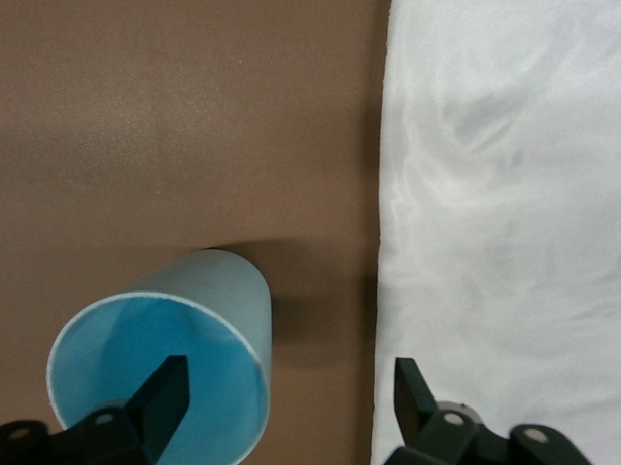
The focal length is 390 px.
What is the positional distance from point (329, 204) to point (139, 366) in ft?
0.39

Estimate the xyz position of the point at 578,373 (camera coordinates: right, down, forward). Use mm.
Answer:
(146, 77, 209)

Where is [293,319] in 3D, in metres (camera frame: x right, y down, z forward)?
(-0.009, 0.048, 0.215)

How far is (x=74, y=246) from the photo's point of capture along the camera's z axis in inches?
8.22

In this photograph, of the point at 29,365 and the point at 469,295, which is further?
the point at 29,365

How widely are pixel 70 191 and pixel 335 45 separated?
151mm

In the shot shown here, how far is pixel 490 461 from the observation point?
0.321 feet

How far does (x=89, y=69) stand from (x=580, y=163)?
0.24m

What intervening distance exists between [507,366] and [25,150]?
10.82 inches

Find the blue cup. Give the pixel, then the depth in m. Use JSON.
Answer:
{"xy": [209, 389], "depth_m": 0.183}

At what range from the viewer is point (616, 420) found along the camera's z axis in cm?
21.4

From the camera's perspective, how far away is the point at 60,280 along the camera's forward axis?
0.702 feet

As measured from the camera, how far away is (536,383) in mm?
211

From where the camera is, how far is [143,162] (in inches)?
7.75

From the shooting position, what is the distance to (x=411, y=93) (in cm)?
17.5

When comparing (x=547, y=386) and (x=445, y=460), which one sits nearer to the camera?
(x=445, y=460)

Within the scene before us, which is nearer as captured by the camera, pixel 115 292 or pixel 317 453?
pixel 115 292

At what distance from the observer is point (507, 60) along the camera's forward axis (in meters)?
0.17
